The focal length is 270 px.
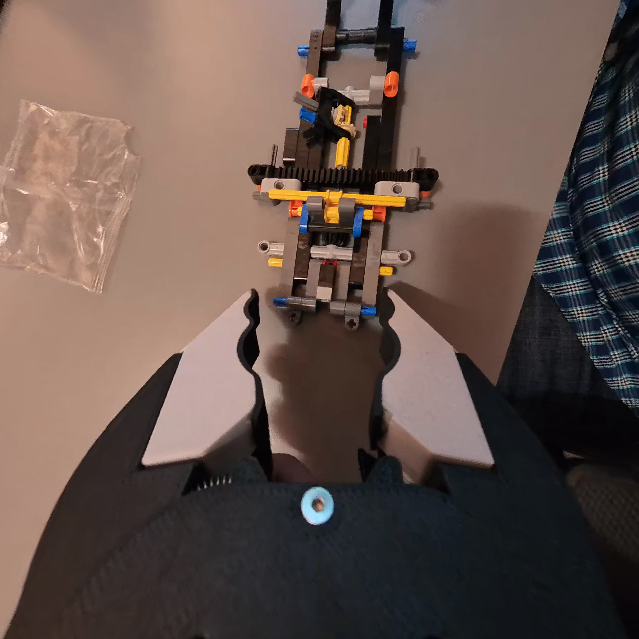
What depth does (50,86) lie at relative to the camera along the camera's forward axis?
0.184m

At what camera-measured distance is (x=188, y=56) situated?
0.584ft

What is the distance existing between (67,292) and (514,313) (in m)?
0.272

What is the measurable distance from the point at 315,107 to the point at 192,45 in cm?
10.7

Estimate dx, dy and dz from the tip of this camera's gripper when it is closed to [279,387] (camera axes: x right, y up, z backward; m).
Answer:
(-0.024, -0.056, -0.006)

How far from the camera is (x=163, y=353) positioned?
0.164 meters

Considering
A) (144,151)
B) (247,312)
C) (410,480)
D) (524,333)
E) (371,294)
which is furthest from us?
(524,333)

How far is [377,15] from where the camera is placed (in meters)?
0.171

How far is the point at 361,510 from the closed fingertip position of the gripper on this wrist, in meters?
0.115

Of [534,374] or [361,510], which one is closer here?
[361,510]

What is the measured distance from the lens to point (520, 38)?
0.535 feet

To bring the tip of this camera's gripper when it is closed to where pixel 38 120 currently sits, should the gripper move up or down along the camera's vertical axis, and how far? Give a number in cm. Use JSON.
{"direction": "up", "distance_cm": 12.0}

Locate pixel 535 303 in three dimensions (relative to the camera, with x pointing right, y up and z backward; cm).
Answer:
(16.9, 1.3, -20.9)

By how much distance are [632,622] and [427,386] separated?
0.173 m

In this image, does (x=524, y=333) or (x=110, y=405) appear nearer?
(x=110, y=405)

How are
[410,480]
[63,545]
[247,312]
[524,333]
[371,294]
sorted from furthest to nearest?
[524,333]
[371,294]
[247,312]
[410,480]
[63,545]

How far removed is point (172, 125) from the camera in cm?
17.5

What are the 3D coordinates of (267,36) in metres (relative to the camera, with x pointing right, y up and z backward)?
(-0.034, 0.185, -0.175)

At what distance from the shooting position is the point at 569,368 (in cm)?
20.9

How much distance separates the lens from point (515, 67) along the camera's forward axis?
0.162 metres

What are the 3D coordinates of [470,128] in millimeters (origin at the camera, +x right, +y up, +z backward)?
(91, 115, -161)

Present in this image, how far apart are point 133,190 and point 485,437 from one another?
0.224 metres

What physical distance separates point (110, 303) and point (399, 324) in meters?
0.175

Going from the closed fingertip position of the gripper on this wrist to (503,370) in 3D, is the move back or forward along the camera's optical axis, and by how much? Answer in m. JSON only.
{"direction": "forward", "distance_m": 0.068}

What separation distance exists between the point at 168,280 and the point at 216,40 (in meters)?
0.163

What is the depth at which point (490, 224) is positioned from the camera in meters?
0.156

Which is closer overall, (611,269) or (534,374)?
(611,269)
